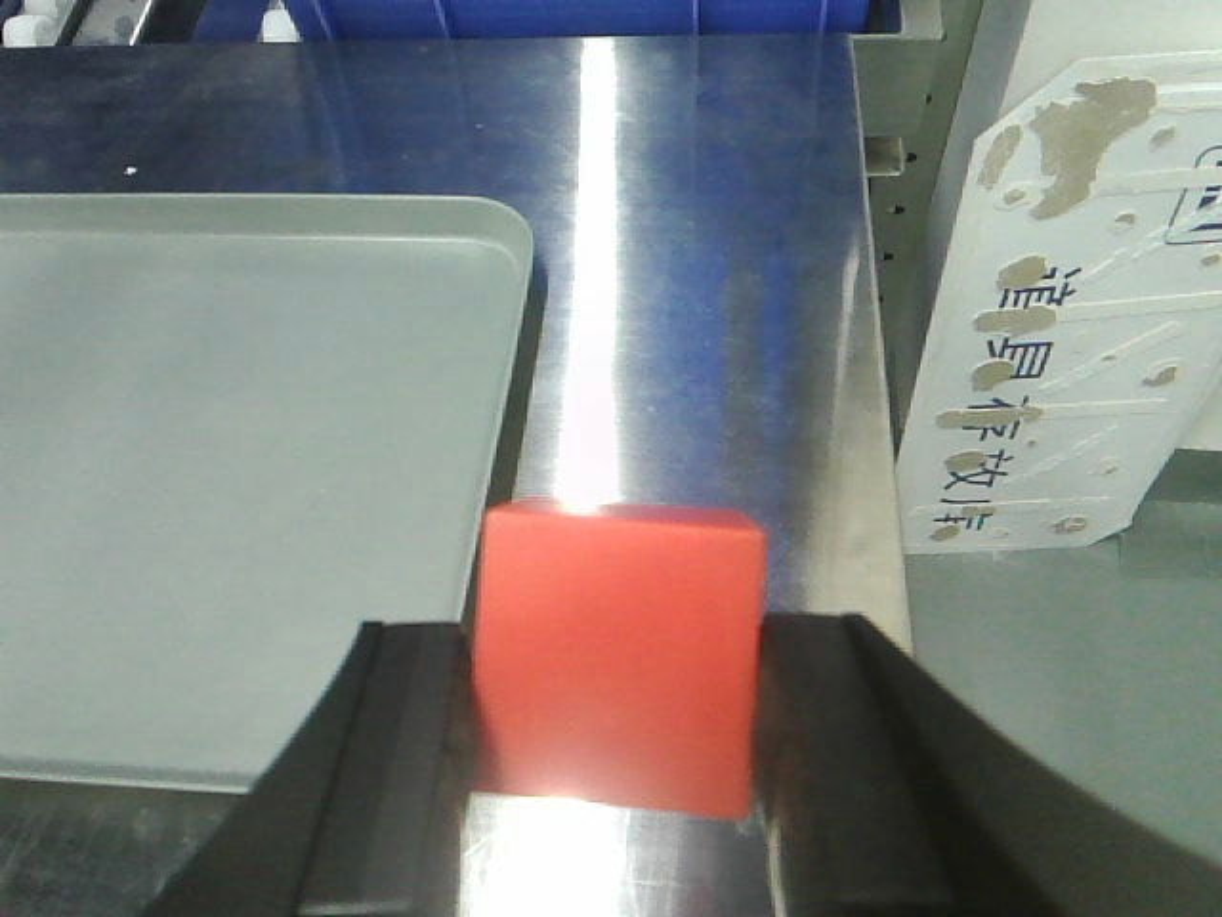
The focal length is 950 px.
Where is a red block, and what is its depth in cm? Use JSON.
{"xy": [617, 625], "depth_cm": 10.2}
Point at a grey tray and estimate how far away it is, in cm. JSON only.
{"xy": [252, 386], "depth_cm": 36.6}
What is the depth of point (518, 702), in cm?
10.3
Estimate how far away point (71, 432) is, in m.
0.359
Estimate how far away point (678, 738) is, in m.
0.102
